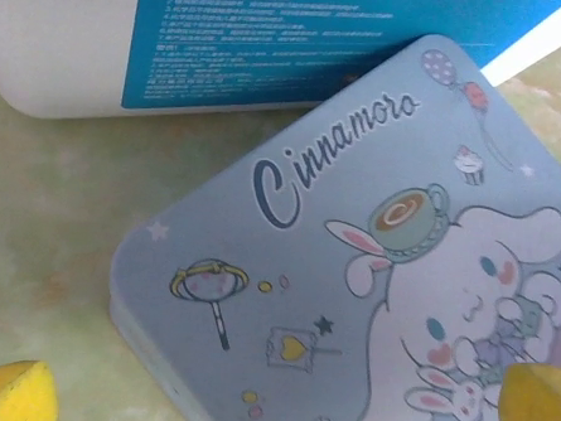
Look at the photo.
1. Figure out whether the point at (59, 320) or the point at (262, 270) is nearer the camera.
The point at (262, 270), by the look of it.
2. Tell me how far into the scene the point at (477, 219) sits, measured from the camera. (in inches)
Around 7 inches.
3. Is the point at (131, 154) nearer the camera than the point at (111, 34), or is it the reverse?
The point at (111, 34) is in front.
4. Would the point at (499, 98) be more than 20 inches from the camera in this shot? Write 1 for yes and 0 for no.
0
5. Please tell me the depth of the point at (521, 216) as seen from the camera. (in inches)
8 inches, roughly.
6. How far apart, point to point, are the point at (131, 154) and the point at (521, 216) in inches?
It comes to 7 inches.
